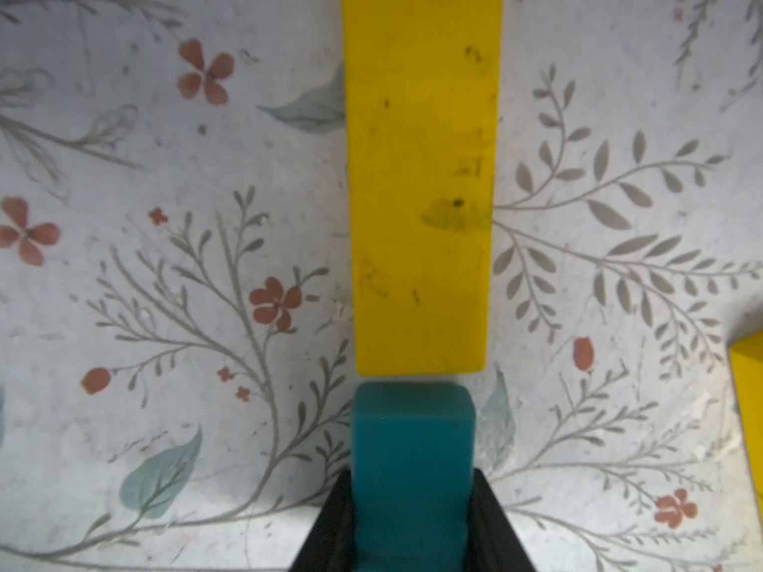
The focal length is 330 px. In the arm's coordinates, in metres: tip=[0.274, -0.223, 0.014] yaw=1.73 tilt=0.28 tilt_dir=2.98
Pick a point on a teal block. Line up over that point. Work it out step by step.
Teal block: at (414, 420)
Going straight down, the gripper lands at: (406, 486)
Error right in the picture ≈ 0.000 m
Error up in the picture ≈ 0.028 m
Picture right, in the arm's axes = (cos(yaw), sin(yaw)) = (cos(1.73), sin(1.73)) = (-0.159, 0.987)
Picture up, in the arm's axes = (-sin(yaw), cos(yaw)) = (-0.987, -0.159)
Move = error right · picture right + error up · picture up = 0.000 · (-0.159, 0.987) + 0.028 · (-0.987, -0.159) = (-0.028, -0.004) m
Target = tip + move = (0.274, -0.223) + (-0.028, -0.004) = (0.246, -0.227) m
Length of the move = √((-0.028)² + (-0.004)²) = 0.028 m
Already lined up (within 0.02 m)? 0.028 ≥ 0.02, so no
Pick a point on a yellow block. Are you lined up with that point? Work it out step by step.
Yellow block: at (421, 48)
Going straight down, the gripper lands at: (406, 486)
Error right in the picture ≈ 0.002 m
Error up in the picture ≈ 0.098 m
Picture right, in the arm's axes = (cos(yaw), sin(yaw)) = (cos(1.73), sin(1.73)) = (-0.159, 0.987)
Picture up, in the arm's axes = (-sin(yaw), cos(yaw)) = (-0.987, -0.159)
Move = error right · picture right + error up · picture up = 0.002 · (-0.159, 0.987) + 0.098 · (-0.987, -0.159) = (-0.097, -0.014) m
Target = tip + move = (0.274, -0.223) + (-0.097, -0.014) = (0.177, -0.237) m
Length of the move = √((-0.097)² + (-0.014)²) = 0.098 m
Lined up (within 0.02 m)? 0.098 ≥ 0.02, so no
